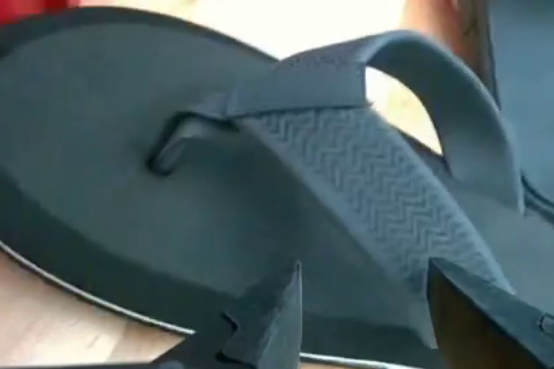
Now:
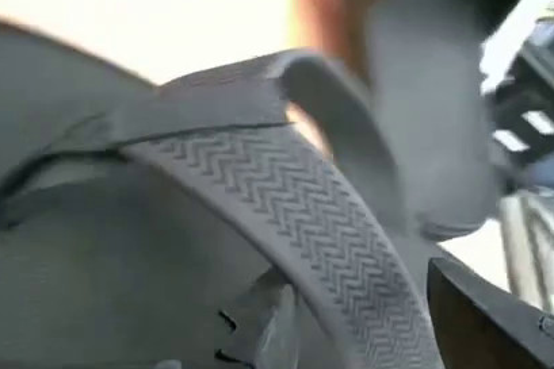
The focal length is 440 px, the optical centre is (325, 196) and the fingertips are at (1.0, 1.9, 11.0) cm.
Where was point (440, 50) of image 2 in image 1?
out of view
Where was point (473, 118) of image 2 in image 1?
out of view
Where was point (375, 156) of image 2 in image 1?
[483, 133]
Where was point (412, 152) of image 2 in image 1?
[531, 133]
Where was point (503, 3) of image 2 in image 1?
out of view
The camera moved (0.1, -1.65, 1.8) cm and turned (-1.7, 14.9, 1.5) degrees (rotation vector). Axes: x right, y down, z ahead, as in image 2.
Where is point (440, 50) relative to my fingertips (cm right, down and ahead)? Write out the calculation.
Match in image 1: out of view, so can't triangulate
Depth ~ 23.2 cm
Right of the camera = (x - centre x) * depth / focal length = (440 - 325) * 23.2 / 440 = 6.1 cm
Down from the camera = (y - centre y) * depth / focal length = (50 - 196) * 23.2 / 440 = -7.7 cm
Offset = (right, down, depth) - fingertips = (6.1, -7.7, 23.2) - (1.0, 1.9, 11.0) = (5.1, -9.6, 12.2) cm
If I closed now, would that point be between the fingertips? no
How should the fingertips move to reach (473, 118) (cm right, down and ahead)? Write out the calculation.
Match in image 1: out of view, so can't triangulate
Depth ~ 23.5 cm
Right of the camera = (x - centre x) * depth / focal length = (473 - 325) * 23.5 / 440 = 7.9 cm
Down from the camera = (y - centre y) * depth / focal length = (118 - 196) * 23.5 / 440 = -4.2 cm
Offset = (right, down, depth) - fingertips = (7.9, -4.2, 23.5) - (1.0, 1.9, 11.0) = (6.9, -6.1, 12.5) cm
If I closed now, would that point be between the fingertips? no
